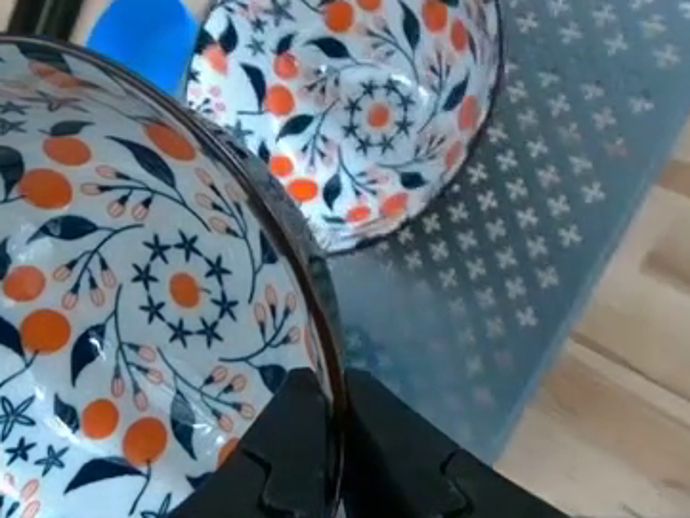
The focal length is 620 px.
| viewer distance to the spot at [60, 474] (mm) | 146 |
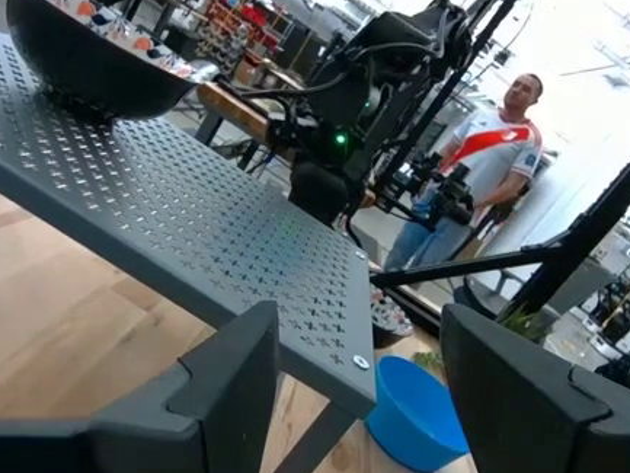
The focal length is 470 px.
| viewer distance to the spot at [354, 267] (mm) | 384 |
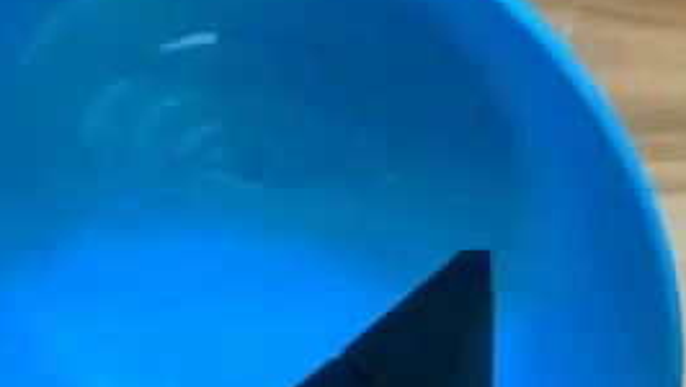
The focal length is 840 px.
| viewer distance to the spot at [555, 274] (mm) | 126 |
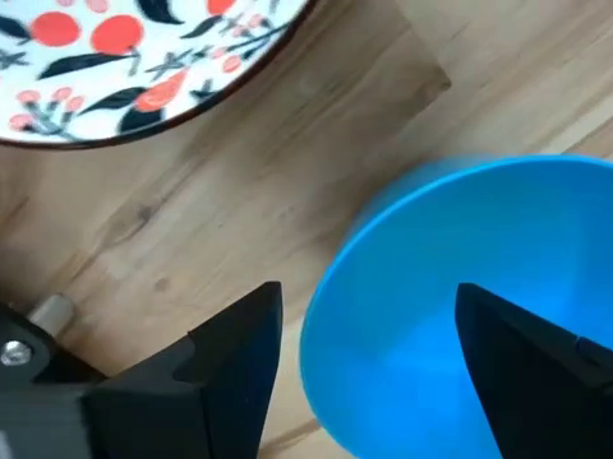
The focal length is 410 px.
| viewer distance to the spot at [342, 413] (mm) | 147 |
